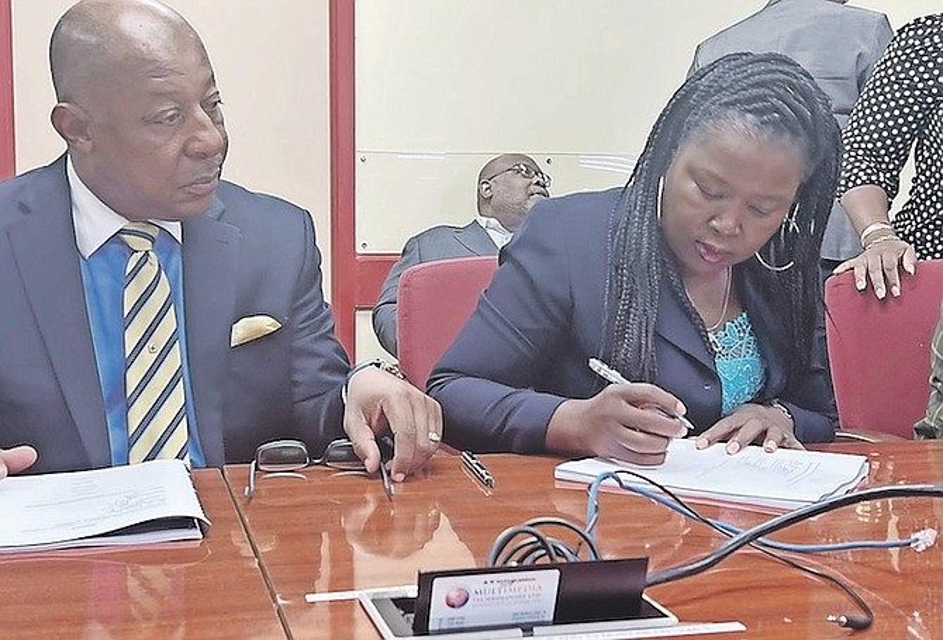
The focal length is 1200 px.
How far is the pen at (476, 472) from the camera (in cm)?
130.2
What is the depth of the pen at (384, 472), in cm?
129.9
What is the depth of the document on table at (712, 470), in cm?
128.7
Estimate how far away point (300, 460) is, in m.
1.30
